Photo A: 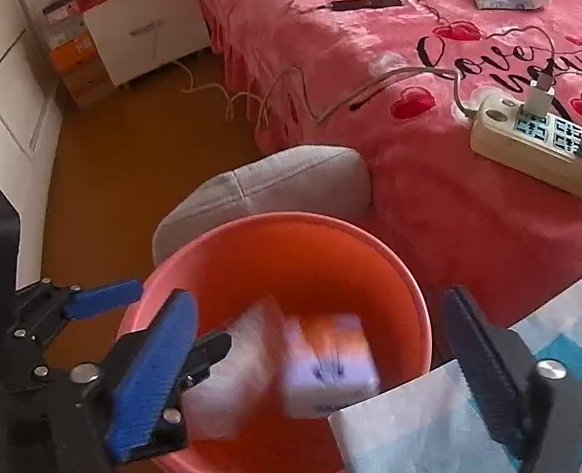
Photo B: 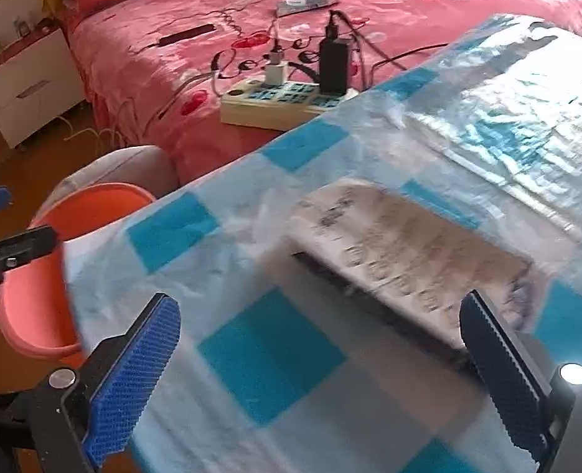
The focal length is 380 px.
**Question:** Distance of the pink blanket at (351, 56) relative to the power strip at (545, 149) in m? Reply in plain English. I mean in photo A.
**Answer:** Straight line: 0.327 m.

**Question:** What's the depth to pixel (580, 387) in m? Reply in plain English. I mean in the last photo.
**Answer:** 0.061 m.

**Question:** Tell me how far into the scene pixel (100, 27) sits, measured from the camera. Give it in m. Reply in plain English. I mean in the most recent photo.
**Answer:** I'd estimate 1.083 m.

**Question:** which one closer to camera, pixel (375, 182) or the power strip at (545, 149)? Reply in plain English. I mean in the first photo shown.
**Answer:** It's the power strip at (545, 149).

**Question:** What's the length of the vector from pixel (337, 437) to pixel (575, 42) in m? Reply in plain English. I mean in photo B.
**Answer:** roughly 0.489 m

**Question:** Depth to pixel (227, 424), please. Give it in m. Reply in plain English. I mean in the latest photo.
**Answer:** The camera is 0.165 m from pixel (227, 424).

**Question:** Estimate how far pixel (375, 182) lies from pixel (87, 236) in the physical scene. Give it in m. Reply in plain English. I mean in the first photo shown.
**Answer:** Estimated: 0.983 m.

